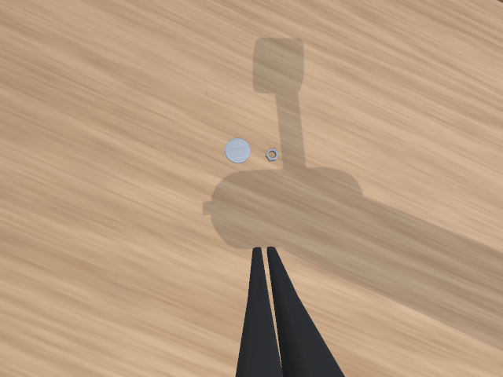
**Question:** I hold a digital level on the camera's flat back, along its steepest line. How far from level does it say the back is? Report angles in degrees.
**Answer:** 10

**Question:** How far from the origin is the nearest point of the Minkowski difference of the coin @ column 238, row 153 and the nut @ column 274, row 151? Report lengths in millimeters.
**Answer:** 13

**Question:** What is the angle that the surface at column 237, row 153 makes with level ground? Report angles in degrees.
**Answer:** 0

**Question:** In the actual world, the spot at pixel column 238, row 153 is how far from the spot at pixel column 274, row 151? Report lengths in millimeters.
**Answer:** 31

